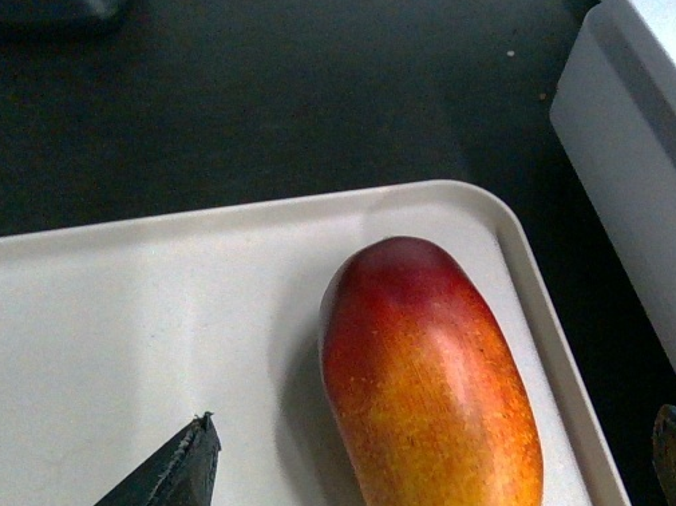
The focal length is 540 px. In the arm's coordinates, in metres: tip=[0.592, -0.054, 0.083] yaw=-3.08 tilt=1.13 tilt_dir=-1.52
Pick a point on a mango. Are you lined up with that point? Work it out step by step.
Mango: at (423, 387)
Where the gripper would land if lowered vertically: (419, 496)
Offset right in the picture ~ 0.002 m
Offset up in the picture ~ 0.027 m
Picture right, in the arm's axes = (cos(yaw), sin(yaw)) = (cos(-3.08), sin(-3.08)) = (-0.998, -0.062)
Picture up, in the arm's axes = (-sin(yaw), cos(yaw)) = (0.062, -0.998)
Move = offset right * picture right + offset up * picture up = 0.002 * (-0.998, -0.062) + 0.027 * (0.062, -0.998) = (0.000, -0.027) m
New position = tip + move = (0.592, -0.054) + (0.000, -0.027) = (0.592, -0.081) m
Distance to move = sqrt(0.000**2 + (-0.027)**2) = 0.027 m
Lined up (within 0.02 m)? 0.027 >= 0.02, so no
